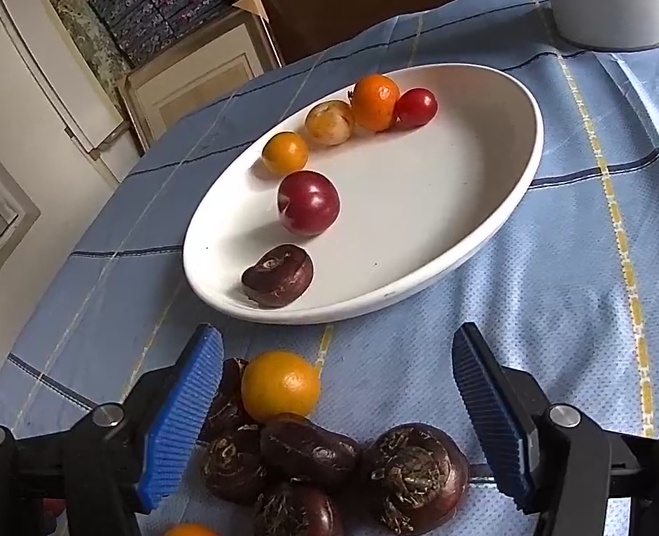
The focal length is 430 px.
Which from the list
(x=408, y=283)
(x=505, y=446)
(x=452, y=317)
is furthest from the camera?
(x=452, y=317)

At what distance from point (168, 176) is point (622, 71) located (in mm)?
519

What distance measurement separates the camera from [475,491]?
14.2cm

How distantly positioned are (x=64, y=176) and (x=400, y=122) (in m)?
1.32

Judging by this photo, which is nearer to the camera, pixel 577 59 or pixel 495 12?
pixel 577 59

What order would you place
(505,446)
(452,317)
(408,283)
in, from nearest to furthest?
(505,446) < (408,283) < (452,317)

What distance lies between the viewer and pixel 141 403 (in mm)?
85

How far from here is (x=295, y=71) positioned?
58.1 centimetres

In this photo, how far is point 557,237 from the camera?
0.656ft

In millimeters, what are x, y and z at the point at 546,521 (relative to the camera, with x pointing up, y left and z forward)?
(-41, -33, 53)

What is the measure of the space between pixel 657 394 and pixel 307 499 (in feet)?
0.46

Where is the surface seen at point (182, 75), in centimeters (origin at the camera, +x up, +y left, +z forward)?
(61.1, 48.2, 123.6)

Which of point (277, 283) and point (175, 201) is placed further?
point (175, 201)

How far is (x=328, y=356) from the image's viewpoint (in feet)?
0.73

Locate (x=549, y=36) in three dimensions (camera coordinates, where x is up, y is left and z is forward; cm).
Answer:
(21.9, -21.5, 33.4)

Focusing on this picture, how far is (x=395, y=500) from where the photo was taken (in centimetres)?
13.4

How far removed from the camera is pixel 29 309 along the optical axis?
108.5 centimetres

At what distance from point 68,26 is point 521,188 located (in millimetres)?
1651

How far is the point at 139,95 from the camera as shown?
1.33 m

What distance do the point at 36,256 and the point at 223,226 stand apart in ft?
3.81

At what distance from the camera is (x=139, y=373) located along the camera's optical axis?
0.29m

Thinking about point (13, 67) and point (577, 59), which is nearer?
point (577, 59)

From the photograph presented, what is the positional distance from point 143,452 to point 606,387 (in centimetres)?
15.9
